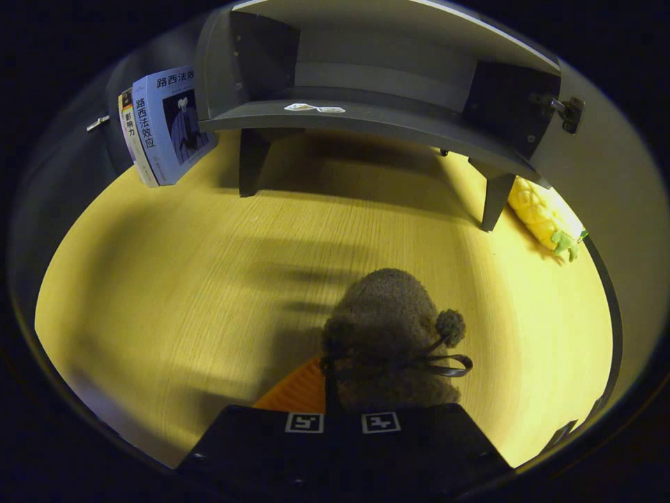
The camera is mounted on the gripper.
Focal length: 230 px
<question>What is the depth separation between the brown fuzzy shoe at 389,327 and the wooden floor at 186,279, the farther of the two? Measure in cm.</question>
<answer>Approximately 7.3 centimetres</answer>
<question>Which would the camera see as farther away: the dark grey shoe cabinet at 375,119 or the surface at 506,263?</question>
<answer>The surface at 506,263</answer>
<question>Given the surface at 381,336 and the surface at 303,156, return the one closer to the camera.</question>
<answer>The surface at 381,336</answer>
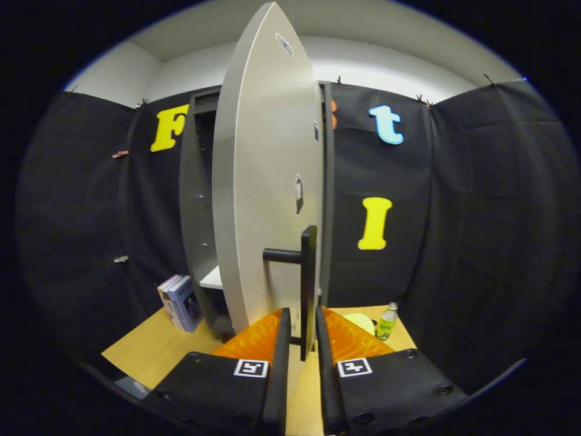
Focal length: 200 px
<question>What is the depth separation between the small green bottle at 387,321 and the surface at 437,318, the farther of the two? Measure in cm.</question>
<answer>Approximately 15.8 centimetres</answer>
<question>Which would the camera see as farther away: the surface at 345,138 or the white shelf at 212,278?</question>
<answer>The surface at 345,138</answer>
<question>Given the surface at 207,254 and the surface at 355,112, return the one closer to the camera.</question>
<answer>The surface at 207,254</answer>
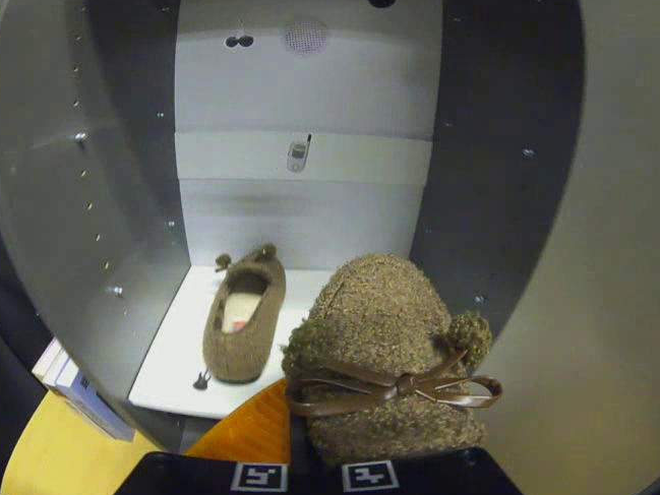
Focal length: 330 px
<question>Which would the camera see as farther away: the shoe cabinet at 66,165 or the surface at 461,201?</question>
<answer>The surface at 461,201</answer>
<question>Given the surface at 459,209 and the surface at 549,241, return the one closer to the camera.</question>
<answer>The surface at 549,241</answer>
